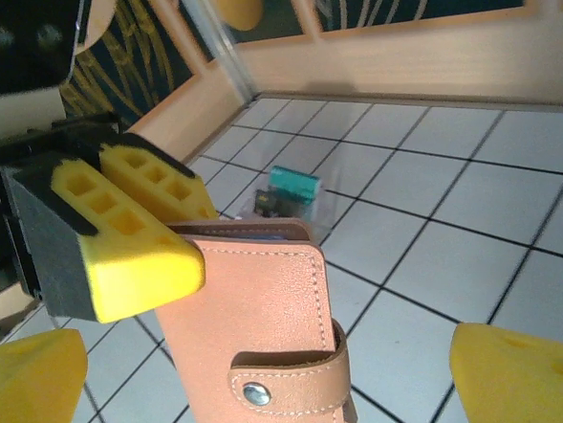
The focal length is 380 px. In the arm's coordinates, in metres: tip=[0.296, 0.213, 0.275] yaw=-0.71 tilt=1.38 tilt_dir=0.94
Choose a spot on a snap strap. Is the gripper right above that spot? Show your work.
Snap strap: at (286, 370)
Where the gripper would land: (328, 422)
Gap right in the image ~ -0.007 m
Gap up in the image ~ 0.011 m
Image right, in the arm's axes = (cos(yaw), sin(yaw)) = (cos(-0.71), sin(-0.71)) = (0.758, -0.652)
Image up, in the arm's axes = (-sin(yaw), cos(yaw)) = (0.652, 0.758)
Move = gap right * image right + gap up * image up = -0.007 * (0.758, -0.652) + 0.011 * (0.652, 0.758) = (0.002, 0.013) m
Target = tip + move = (0.296, 0.213) + (0.002, 0.013) = (0.298, 0.226) m
Distance to move = sqrt(0.002**2 + 0.013**2) = 0.013 m
Lined up (within 0.02 m)? 0.013 < 0.02, so yes
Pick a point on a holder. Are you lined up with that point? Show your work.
Holder: at (257, 299)
Where the gripper would land: (328, 422)
Gap right in the image ~ -0.008 m
Gap up in the image ~ 0.026 m
Image right, in the arm's axes = (cos(yaw), sin(yaw)) = (cos(-0.71), sin(-0.71)) = (0.758, -0.652)
Image up, in the arm's axes = (-sin(yaw), cos(yaw)) = (0.652, 0.758)
Move = gap right * image right + gap up * image up = -0.008 * (0.758, -0.652) + 0.026 * (0.652, 0.758) = (0.011, 0.025) m
Target = tip + move = (0.296, 0.213) + (0.011, 0.025) = (0.307, 0.238) m
Distance to move = sqrt(0.011**2 + 0.025**2) = 0.027 m
Lined up (within 0.02 m)? 0.027 >= 0.02, so no
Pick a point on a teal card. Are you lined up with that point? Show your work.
Teal card: at (293, 180)
Where the gripper would land: (328, 422)
Gap right in the image ~ -0.037 m
Gap up in the image ~ 0.340 m
Image right, in the arm's axes = (cos(yaw), sin(yaw)) = (cos(-0.71), sin(-0.71)) = (0.758, -0.652)
Image up, in the arm's axes = (-sin(yaw), cos(yaw)) = (0.652, 0.758)
Move = gap right * image right + gap up * image up = -0.037 * (0.758, -0.652) + 0.340 * (0.652, 0.758) = (0.194, 0.282) m
Target = tip + move = (0.296, 0.213) + (0.194, 0.282) = (0.490, 0.495) m
Distance to move = sqrt(0.194**2 + 0.282**2) = 0.342 m
Lined up (within 0.02 m)? 0.342 >= 0.02, so no
